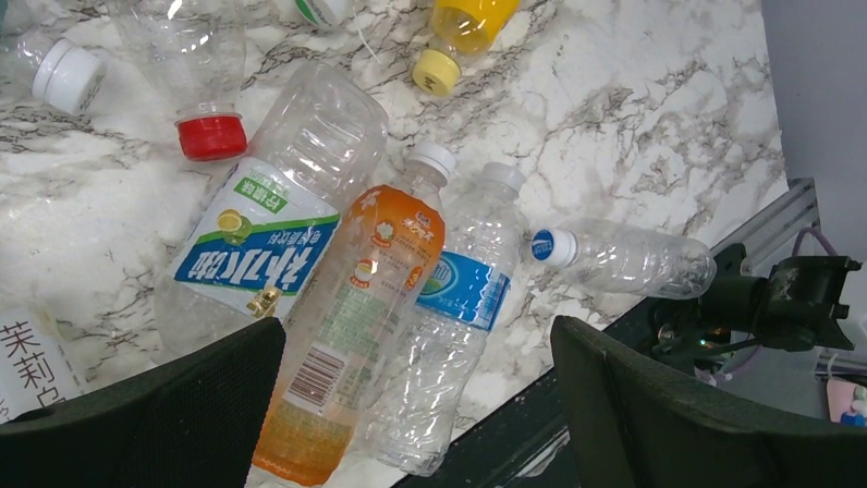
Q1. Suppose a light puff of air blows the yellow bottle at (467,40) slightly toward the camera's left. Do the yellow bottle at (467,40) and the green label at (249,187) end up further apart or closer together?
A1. closer together

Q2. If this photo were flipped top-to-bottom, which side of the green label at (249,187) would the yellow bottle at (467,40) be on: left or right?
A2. right

